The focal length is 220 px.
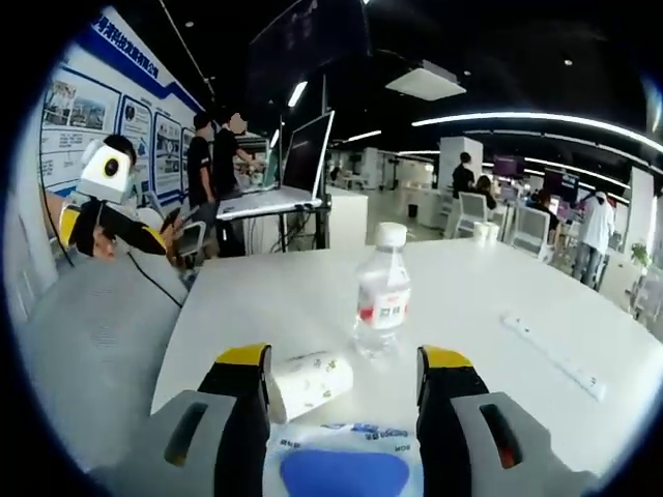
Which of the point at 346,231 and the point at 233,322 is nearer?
the point at 233,322

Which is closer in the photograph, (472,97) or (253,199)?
(253,199)

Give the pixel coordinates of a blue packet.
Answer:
(344, 471)

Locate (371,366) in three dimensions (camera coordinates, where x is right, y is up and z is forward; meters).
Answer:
(0.038, -0.147, 0.256)

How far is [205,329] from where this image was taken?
0.930 feet

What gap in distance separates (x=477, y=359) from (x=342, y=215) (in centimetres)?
184.7

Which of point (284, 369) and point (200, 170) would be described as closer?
point (284, 369)

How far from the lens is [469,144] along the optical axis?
4.344m

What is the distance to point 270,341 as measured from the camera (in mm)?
287

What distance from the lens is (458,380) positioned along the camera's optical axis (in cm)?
6.5

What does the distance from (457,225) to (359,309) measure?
118.87 inches

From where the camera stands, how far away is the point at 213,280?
0.433 metres

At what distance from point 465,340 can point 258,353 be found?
0.328 m

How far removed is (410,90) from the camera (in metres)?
2.674

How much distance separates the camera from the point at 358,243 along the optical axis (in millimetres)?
2197

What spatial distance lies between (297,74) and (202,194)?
166.1 cm

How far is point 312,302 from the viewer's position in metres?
0.388

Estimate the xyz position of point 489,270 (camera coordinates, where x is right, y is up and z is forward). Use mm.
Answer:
(442, -54, 547)
